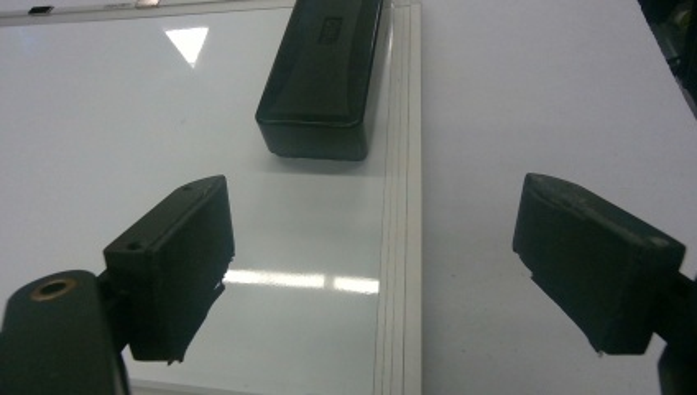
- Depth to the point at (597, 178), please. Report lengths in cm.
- Around 16.7 centimetres
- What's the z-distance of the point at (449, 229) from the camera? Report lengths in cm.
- Around 16.3 centimetres
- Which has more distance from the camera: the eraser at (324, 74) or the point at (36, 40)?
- The point at (36, 40)
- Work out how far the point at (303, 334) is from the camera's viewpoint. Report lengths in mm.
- Around 144 millimetres
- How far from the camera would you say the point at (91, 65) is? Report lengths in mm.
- Around 248 millimetres
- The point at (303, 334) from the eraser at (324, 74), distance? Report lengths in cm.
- Around 11.6 centimetres
